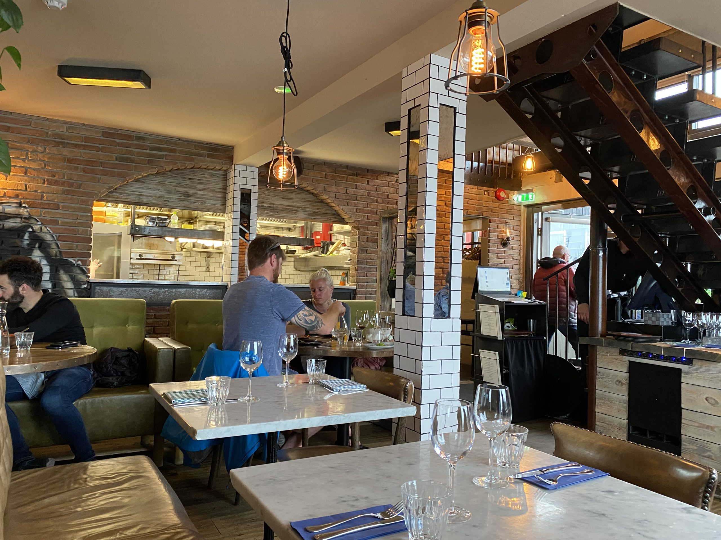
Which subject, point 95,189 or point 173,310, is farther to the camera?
point 95,189

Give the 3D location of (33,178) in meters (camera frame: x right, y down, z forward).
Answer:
(-3.71, -1.04, 6.12)

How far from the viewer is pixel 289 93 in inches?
210

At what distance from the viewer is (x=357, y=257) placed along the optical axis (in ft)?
26.7

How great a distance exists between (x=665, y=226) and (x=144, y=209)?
787cm

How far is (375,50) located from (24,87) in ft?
11.7

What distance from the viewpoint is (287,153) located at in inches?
151

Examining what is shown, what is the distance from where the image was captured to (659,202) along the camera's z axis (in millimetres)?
4359

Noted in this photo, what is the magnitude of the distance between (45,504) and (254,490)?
1.03 metres

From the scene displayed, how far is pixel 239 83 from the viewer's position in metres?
5.03

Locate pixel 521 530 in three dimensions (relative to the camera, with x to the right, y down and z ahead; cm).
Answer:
(31, 51, 104)

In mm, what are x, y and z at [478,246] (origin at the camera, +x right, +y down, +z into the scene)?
(2001, -394, 9156)

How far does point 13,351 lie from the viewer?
293 centimetres

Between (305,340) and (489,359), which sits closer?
(305,340)

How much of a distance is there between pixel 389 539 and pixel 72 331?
3.20 meters

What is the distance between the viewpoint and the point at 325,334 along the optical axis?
346cm

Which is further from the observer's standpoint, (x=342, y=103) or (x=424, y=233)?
(x=342, y=103)

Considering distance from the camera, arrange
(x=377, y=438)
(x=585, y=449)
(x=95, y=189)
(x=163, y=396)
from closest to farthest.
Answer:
(x=585, y=449)
(x=163, y=396)
(x=377, y=438)
(x=95, y=189)

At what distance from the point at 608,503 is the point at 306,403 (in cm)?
113

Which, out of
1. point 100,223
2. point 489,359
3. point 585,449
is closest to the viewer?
point 585,449

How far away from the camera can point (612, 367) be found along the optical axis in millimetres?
4055

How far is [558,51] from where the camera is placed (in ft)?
10.9

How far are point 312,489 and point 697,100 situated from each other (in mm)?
3675
